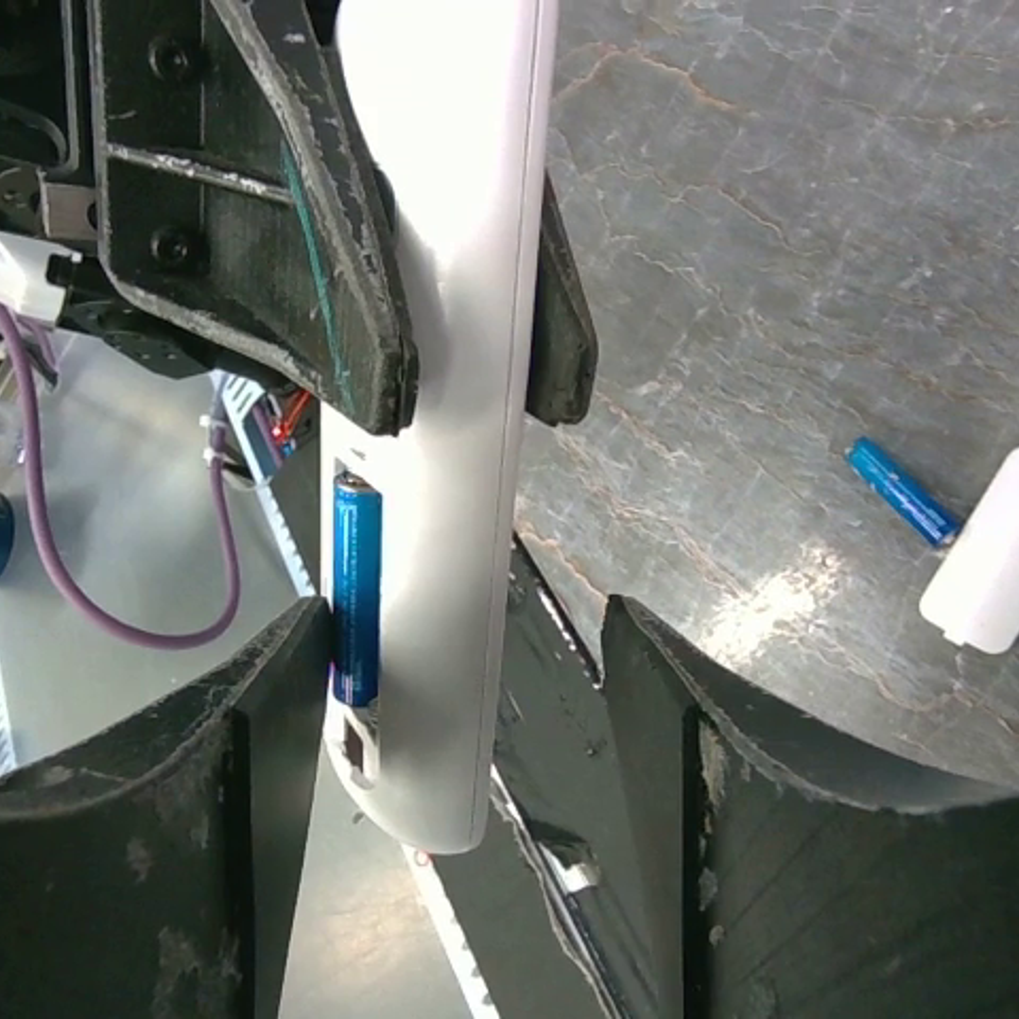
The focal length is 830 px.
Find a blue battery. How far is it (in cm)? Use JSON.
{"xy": [873, 465], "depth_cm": 26.9}
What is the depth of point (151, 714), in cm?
9.3
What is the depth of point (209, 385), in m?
0.552
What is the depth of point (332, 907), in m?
0.399
